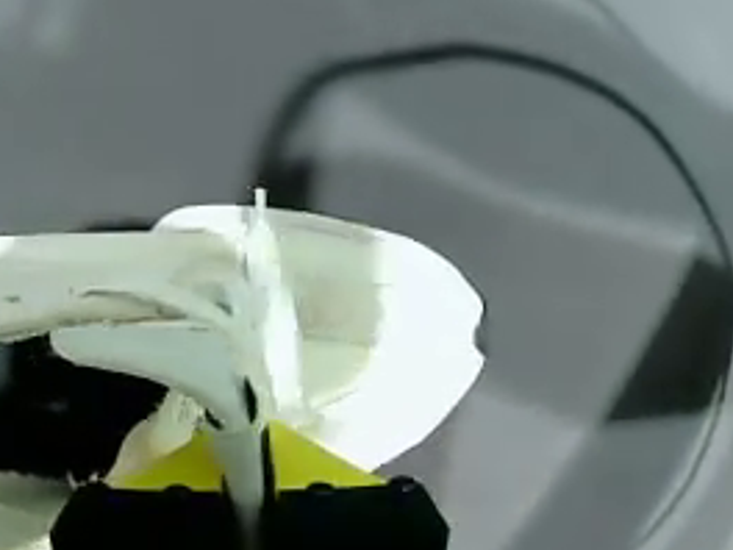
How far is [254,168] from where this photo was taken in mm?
224

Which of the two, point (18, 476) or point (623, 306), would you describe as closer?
point (18, 476)

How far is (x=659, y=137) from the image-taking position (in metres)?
0.330

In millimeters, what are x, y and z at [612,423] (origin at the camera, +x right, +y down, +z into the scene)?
(147, 89, 320)

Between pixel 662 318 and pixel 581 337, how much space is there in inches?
3.01

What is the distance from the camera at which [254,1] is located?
0.723 feet

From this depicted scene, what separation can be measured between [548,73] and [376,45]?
102 mm

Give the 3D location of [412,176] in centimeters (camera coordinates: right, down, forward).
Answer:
(2.0, -4.2, 25.4)

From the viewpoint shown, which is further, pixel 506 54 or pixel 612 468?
pixel 612 468

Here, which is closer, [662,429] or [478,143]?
[478,143]

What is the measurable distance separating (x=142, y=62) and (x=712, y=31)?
40.1cm

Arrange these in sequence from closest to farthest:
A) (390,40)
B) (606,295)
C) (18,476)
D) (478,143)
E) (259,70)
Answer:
(18,476) → (259,70) → (390,40) → (478,143) → (606,295)

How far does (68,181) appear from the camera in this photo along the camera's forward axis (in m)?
0.194

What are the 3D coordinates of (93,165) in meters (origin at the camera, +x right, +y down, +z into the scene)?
(-0.100, -0.040, 0.197)

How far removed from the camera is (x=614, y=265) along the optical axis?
0.312 meters

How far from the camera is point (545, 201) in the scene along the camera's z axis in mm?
287

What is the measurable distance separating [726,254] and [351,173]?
0.983 feet

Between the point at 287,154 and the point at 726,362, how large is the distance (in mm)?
356

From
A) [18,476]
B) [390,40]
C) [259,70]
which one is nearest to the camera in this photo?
[18,476]

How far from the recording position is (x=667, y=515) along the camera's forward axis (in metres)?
0.359

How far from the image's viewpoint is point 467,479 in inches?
10.85

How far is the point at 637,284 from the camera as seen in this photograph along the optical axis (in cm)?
32.2

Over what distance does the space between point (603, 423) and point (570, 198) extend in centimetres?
13.0
